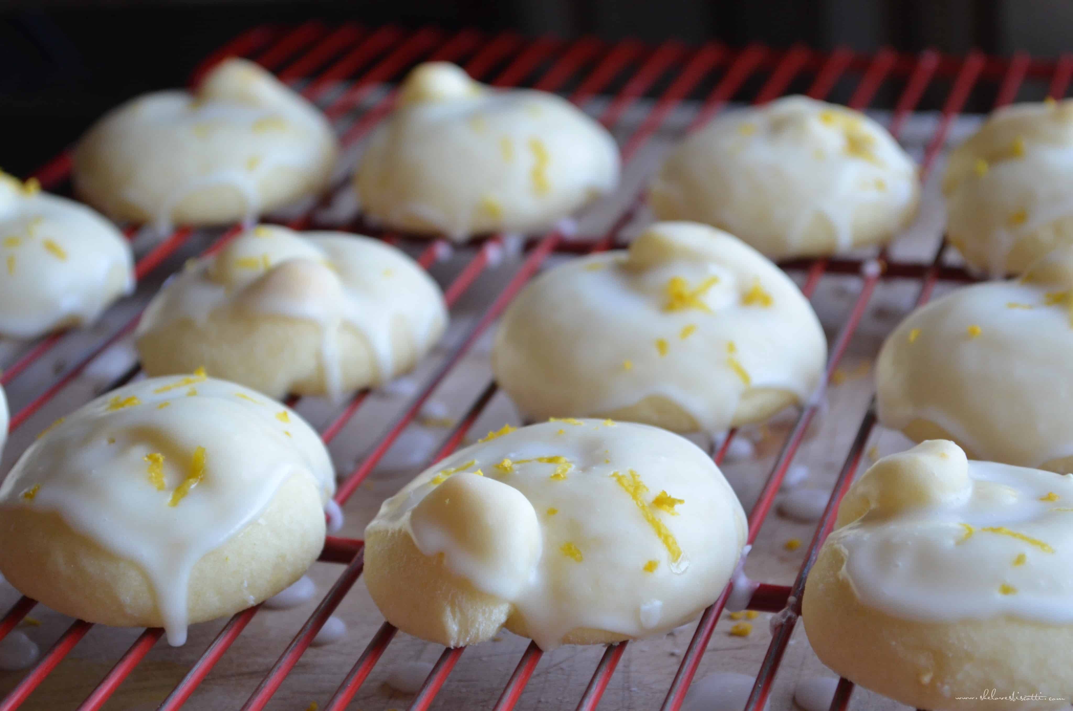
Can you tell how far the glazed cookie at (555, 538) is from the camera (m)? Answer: Maybe 0.301 metres.
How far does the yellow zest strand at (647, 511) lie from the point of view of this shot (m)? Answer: Estimated at 0.304 metres.
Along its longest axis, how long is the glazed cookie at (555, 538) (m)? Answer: I'd put the glazed cookie at (555, 538) at 0.059 metres.
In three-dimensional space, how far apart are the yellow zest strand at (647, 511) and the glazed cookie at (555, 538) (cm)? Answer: Estimated: 1.5 centimetres.
